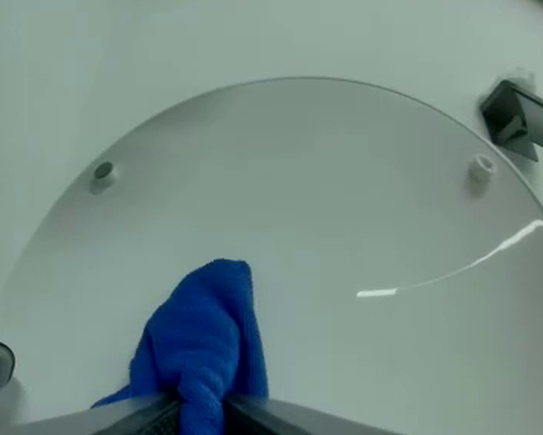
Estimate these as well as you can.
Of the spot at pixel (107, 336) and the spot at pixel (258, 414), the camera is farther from the spot at pixel (107, 336).
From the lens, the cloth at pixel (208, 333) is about 3.7 in away.
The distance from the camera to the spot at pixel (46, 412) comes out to 2.4 in.
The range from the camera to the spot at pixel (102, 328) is 4.0 in.
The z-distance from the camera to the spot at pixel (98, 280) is 4.6 in.
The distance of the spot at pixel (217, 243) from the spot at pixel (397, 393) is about 5.6 in.
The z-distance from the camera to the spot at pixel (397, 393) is 4.2 in.
